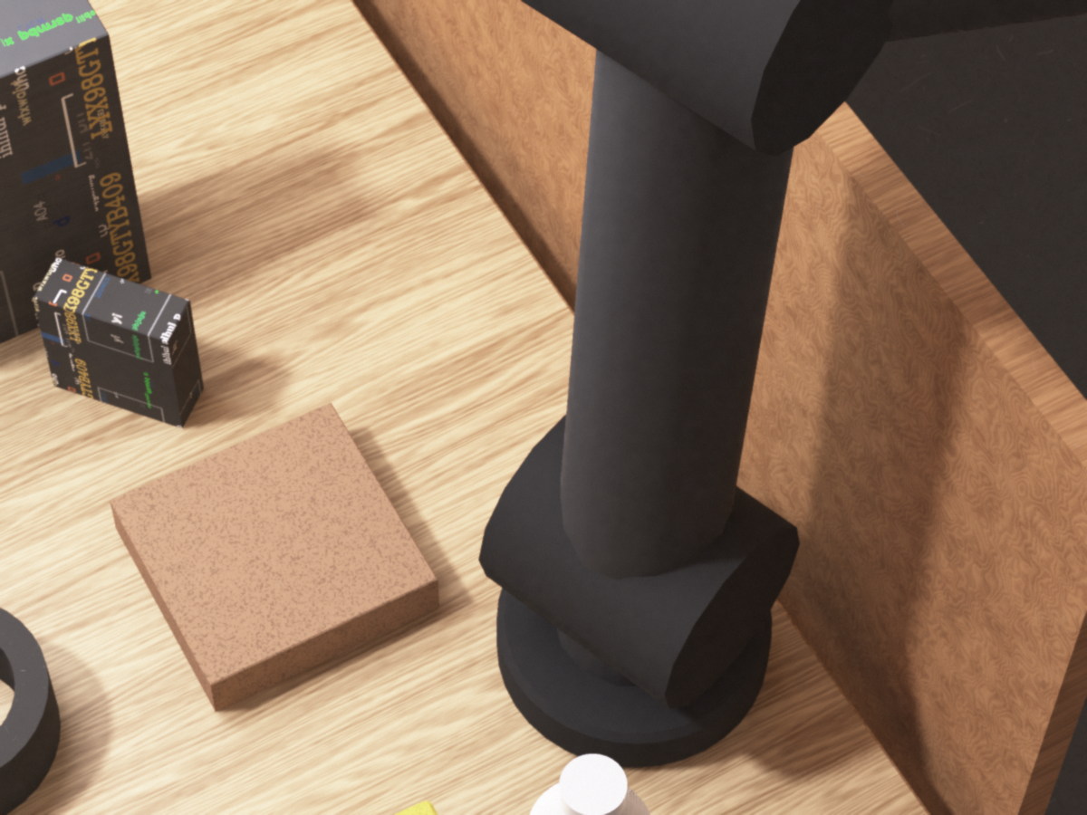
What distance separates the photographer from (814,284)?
4.594 ft

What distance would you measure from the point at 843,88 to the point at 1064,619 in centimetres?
30.0

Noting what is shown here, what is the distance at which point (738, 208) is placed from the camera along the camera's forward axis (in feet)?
3.882

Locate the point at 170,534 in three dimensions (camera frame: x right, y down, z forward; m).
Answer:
(-0.195, 0.066, 1.544)

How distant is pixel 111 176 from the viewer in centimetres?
158.1

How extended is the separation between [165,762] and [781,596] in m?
0.356

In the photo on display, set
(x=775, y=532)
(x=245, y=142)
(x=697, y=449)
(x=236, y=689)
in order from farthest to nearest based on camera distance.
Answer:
(x=245, y=142) > (x=236, y=689) > (x=775, y=532) > (x=697, y=449)

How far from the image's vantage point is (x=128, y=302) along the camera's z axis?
1.557 meters

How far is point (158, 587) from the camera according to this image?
152.8 cm

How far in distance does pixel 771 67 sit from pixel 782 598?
2.021ft

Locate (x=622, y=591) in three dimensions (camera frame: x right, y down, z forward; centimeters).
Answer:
(3.8, 8.8, 140.8)

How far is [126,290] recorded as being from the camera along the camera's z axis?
1.562 meters

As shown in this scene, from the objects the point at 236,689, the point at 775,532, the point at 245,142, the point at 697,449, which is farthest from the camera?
the point at 245,142

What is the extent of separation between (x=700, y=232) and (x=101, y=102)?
45.8 cm

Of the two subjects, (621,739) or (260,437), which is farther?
(260,437)

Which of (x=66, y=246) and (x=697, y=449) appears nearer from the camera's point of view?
(x=697, y=449)

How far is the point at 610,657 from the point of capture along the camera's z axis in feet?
4.703

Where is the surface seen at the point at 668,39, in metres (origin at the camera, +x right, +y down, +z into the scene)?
(0.046, -0.134, 1.080)

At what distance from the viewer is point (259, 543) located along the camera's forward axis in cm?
154.2

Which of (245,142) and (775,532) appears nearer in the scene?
(775,532)

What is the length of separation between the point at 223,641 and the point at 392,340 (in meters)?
0.224

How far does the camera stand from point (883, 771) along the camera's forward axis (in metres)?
1.508

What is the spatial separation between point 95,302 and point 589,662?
32.5cm
